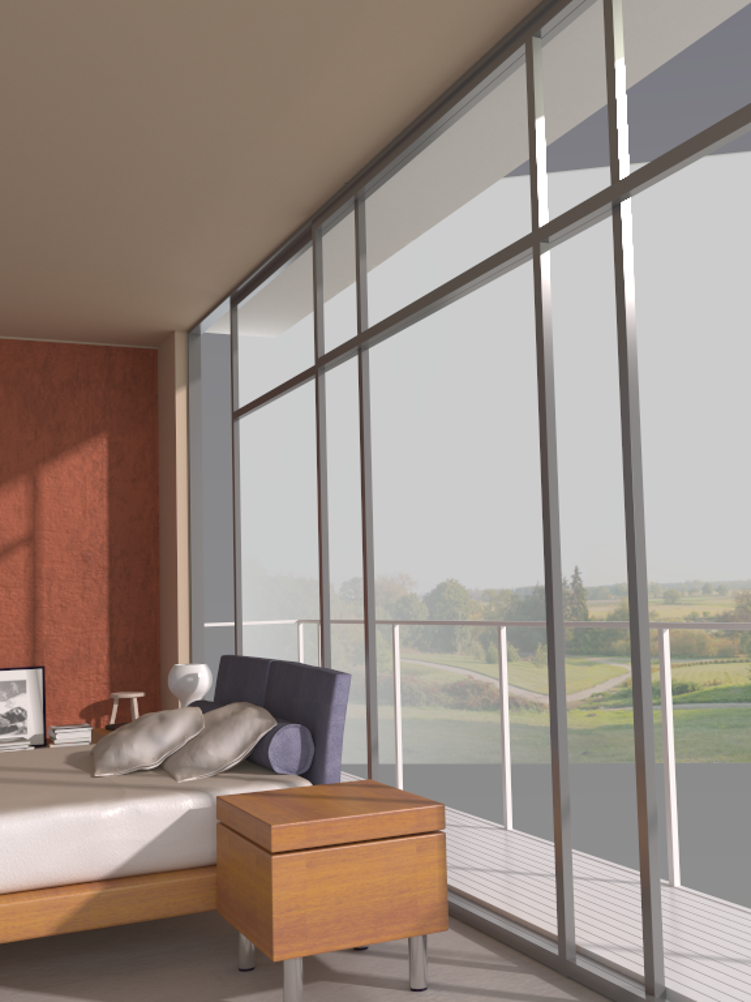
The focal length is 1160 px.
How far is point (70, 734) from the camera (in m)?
7.82
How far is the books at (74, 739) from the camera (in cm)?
783.1
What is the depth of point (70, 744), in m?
7.80
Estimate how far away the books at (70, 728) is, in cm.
784.2
